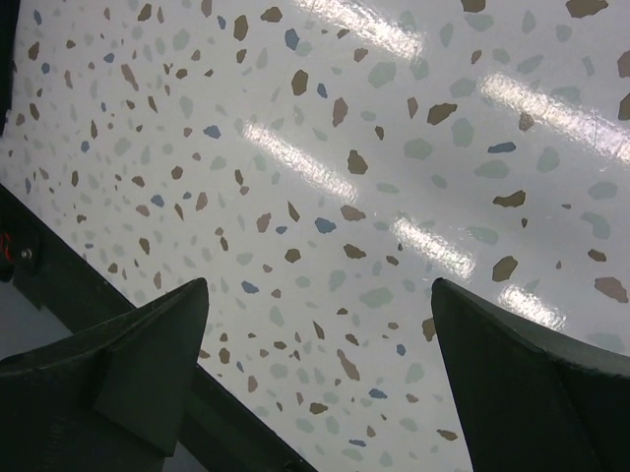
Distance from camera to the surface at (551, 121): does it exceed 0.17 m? yep
